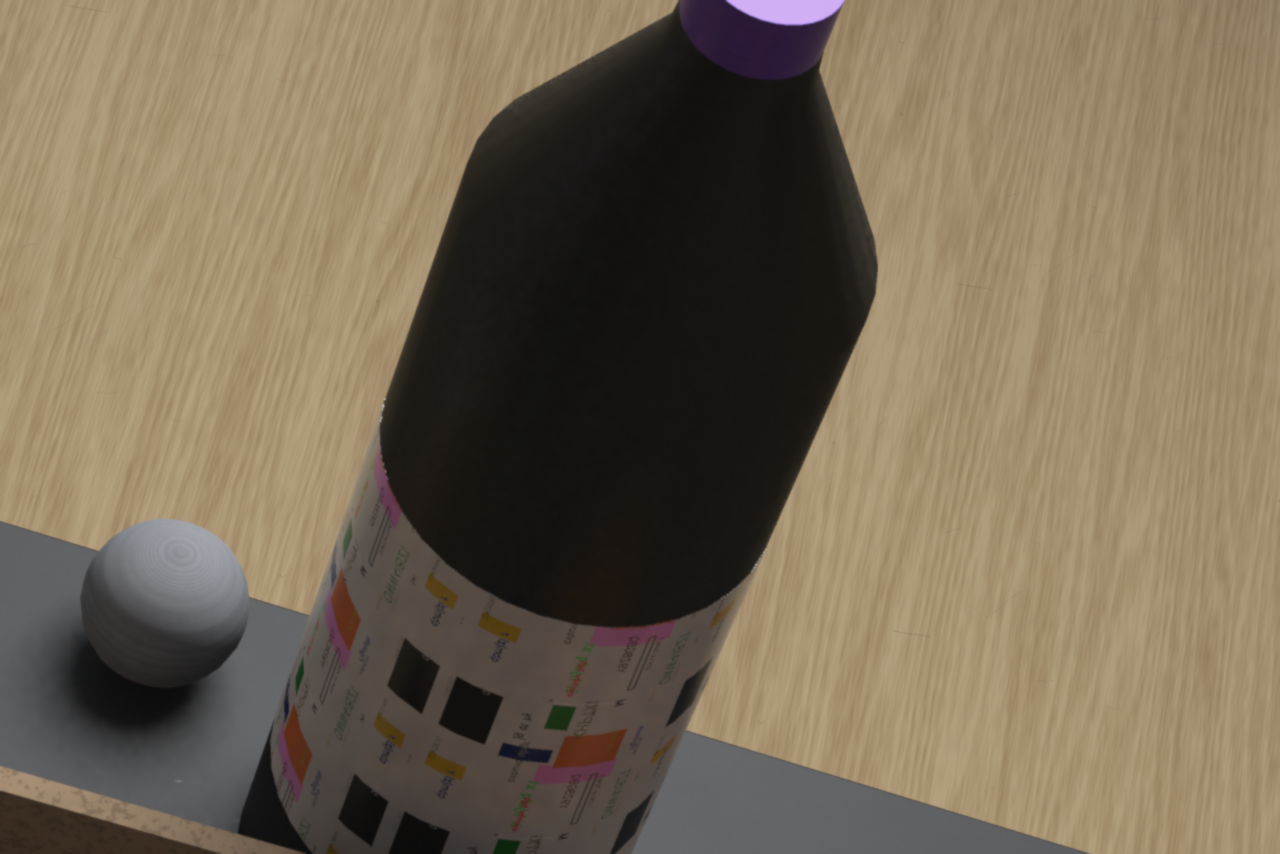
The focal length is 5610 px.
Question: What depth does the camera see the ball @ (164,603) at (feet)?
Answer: That's 4.3 feet.

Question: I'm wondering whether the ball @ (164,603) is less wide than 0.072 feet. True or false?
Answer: false

